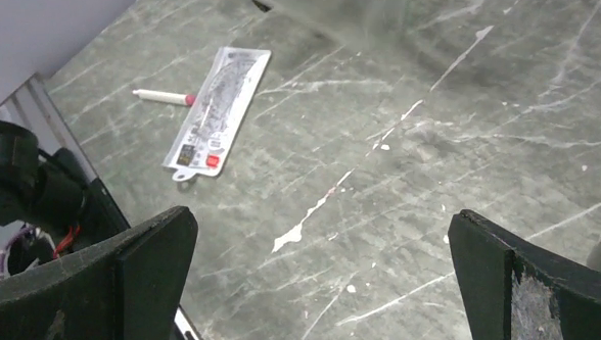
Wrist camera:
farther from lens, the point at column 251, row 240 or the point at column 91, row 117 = point at column 91, row 117
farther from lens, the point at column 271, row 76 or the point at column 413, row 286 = point at column 271, row 76
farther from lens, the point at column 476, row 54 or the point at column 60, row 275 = point at column 476, row 54
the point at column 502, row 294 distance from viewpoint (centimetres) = 9.8
